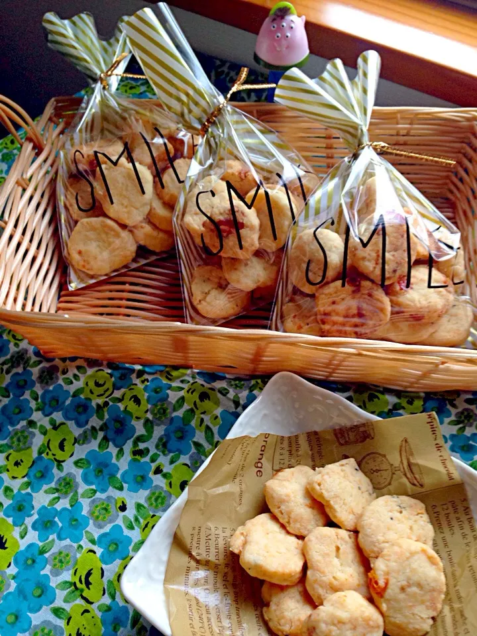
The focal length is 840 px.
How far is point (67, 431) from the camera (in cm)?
49.6
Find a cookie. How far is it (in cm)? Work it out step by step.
Location: (393, 524)
Edge pixels: (359, 532), (428, 515)
Size in the image = sqrt((428 - 359)^2 + (532 - 515)^2) = 71 px
True size: about 3.6 cm
Distance = focal length * true size / size in the image = 840 * 3.6 / 71 = 42.6 cm
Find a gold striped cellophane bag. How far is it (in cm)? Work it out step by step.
Location: (221, 180)
Edge pixels: (163, 2), (258, 305)
Size in the image = sqrt((258 - 163)^2 + (305 - 2)^2) = 318 px
True size: about 18.9 cm
Distance = focal length * true size / size in the image = 840 * 18.9 / 318 = 49.9 cm
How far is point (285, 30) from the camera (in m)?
0.50
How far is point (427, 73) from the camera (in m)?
0.57
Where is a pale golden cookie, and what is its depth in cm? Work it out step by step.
Location: (334, 564)
Edge pixels: (322, 528), (343, 591)
Size in the image = sqrt((343 - 322)^2 + (591 - 528)^2) = 66 px
True size: about 3.3 cm
Distance = focal length * true size / size in the image = 840 * 3.3 / 66 = 42.0 cm
